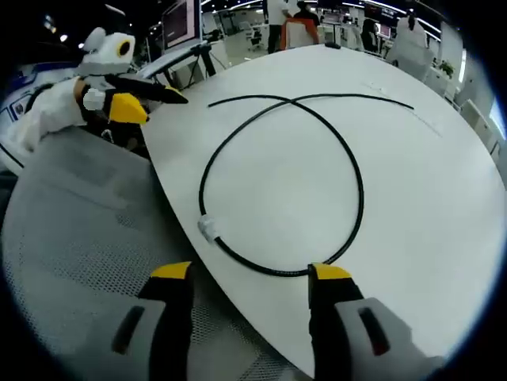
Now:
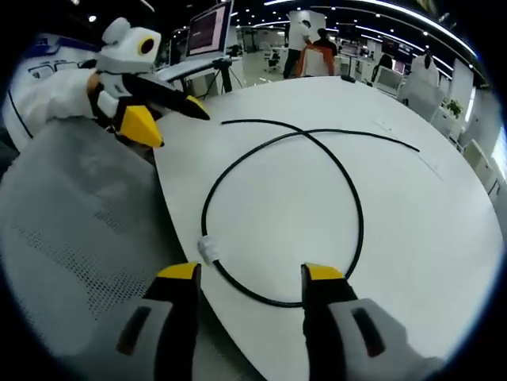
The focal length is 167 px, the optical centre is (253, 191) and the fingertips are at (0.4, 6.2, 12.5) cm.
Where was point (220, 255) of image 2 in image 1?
[221, 232]
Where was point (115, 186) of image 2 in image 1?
[116, 185]
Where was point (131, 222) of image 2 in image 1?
[135, 216]
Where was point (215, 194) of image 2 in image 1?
[210, 173]
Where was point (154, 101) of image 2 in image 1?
[137, 94]
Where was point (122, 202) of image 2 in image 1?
[123, 199]
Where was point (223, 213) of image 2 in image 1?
[220, 190]
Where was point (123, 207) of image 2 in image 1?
[126, 203]
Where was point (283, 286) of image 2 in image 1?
[285, 257]
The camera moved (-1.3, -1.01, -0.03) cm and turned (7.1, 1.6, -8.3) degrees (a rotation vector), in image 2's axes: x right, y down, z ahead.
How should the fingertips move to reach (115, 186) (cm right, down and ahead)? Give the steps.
Match in image 1: (116, 185)
Lens distortion: too large to triangulate
Estimated depth ≈ 18.8 cm
Right of the camera ≈ -20.7 cm
Down from the camera ≈ -0.7 cm
From the fingertips = (right, down, depth) − fingertips = (-20.7, -0.7, 18.8) − (0.4, 6.2, 12.5) = (-21.1, -6.9, 6.3) cm
Between the fingers? no
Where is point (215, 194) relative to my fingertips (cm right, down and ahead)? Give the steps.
Match in image 1: (210, 173)
Lens distortion: small
Without the rotation = (210, 173) rotated by (-7.1, -1.6, 8.3) degrees = (207, 187)
Parallax in x = 207 − 215 = -8 px, too small to triangulate
Estimated depth ≈ 24.5 cm
Right of the camera = (x − centre x) × depth / focal length = (215 − 253) × 24.5 / 167 = -5.6 cm
Down from the camera = (y − centre y) × depth / focal length = (194 − 191) × 24.5 / 167 = 0.4 cm
From the fingertips = (right, down, depth) − fingertips = (-5.6, 0.4, 24.5) − (0.4, 6.2, 12.5) = (-6.0, -5.8, 12.0) cm
Between the fingers? no
